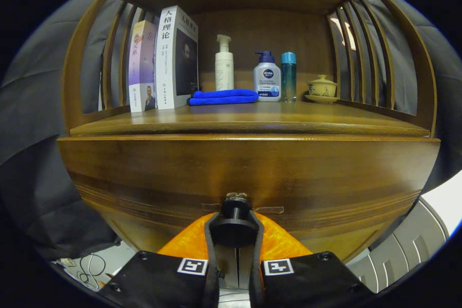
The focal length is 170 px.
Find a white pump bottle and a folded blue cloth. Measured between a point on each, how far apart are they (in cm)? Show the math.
White pump bottle: pixel (225, 65), depth ≈ 33.1 cm
Folded blue cloth: pixel (223, 97), depth ≈ 30.5 cm
Difference in the image plane ≈ 10.0 cm
Depth difference = 33.1 - 30.5 = 2.6 cm
Straight-line distance = sqrt(difference in the image plane^2 + depth difference^2) = sqrt(10.0^2 + 2.6^2) = 10.3 cm
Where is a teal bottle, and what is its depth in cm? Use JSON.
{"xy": [289, 75], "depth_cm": 33.8}
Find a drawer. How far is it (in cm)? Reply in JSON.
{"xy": [245, 172], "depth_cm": 13.3}
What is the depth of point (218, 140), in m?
0.13
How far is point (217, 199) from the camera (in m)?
0.14
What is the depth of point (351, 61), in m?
0.29
